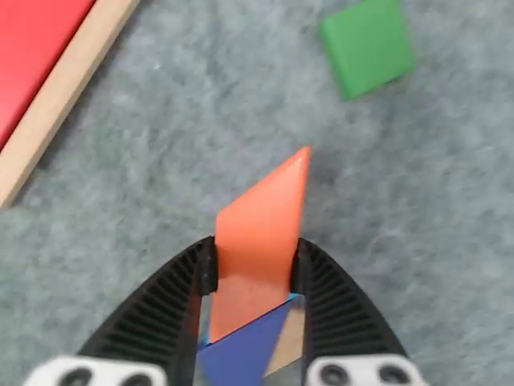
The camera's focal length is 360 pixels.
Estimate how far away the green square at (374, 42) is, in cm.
16.0
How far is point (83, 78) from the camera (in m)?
0.137
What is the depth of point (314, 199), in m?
0.172
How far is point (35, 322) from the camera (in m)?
0.153
